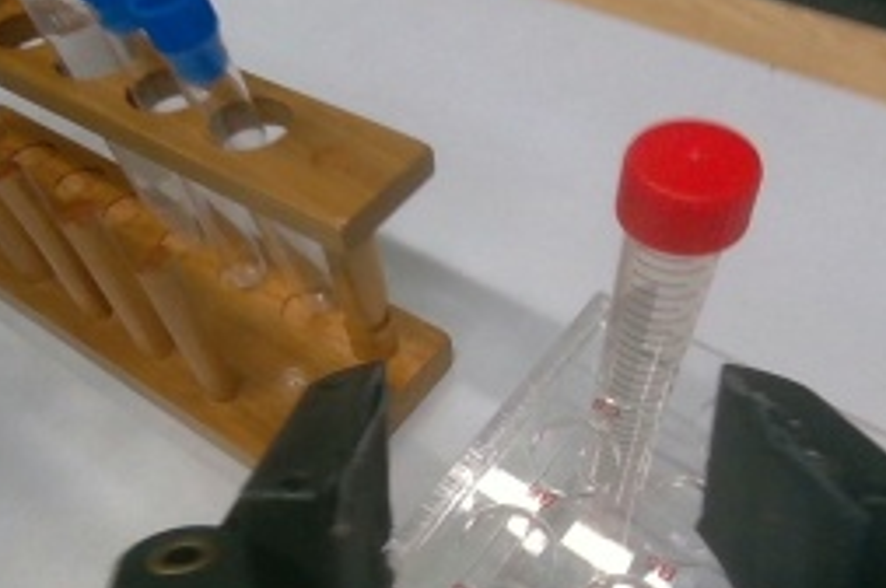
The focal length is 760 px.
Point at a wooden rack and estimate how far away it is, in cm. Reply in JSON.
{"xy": [26, 176], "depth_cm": 20.5}
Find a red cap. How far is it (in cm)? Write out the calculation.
Pixel: (691, 169)
Endpoints: (625, 171), (751, 203)
Apparent size = √((751 - 625)² + (203 - 171)²) = 130 px
True size ≈ 1.9 cm
Depth = focal length × true size / apparent size = 760 × 1.9 / 130 = 11.1 cm
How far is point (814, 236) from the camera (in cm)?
28.2
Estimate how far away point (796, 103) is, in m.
0.330
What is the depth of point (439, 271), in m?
0.278
